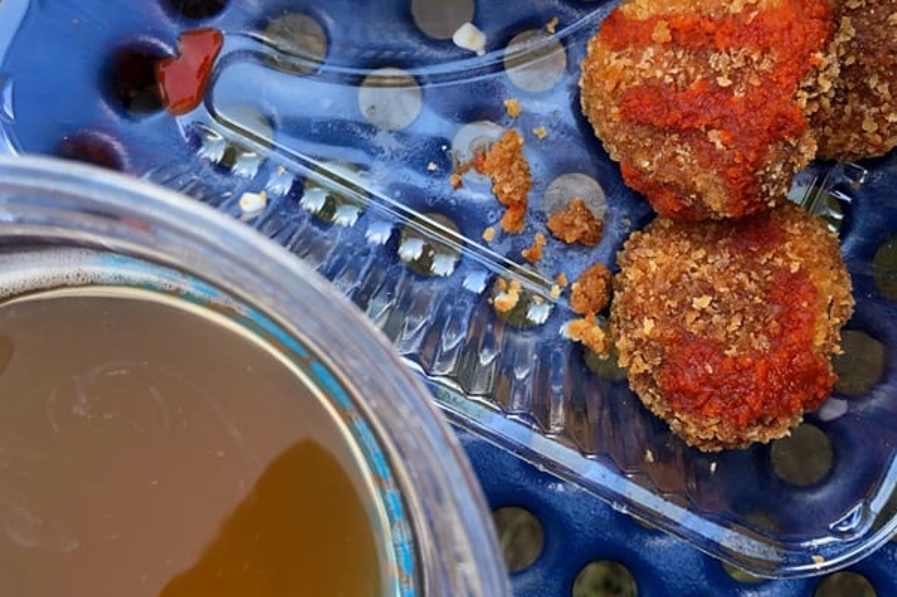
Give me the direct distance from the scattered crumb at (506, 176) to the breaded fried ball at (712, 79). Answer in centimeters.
approx. 4.5 centimeters

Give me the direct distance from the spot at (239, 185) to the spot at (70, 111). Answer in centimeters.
approx. 2.9 centimeters

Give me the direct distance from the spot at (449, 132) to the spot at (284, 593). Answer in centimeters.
approx. 8.9 centimeters

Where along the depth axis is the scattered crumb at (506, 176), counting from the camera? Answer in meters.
approx. 0.337 meters

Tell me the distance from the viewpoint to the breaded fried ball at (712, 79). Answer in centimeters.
approx. 30.7 centimeters

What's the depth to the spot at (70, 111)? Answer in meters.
approx. 0.329 meters

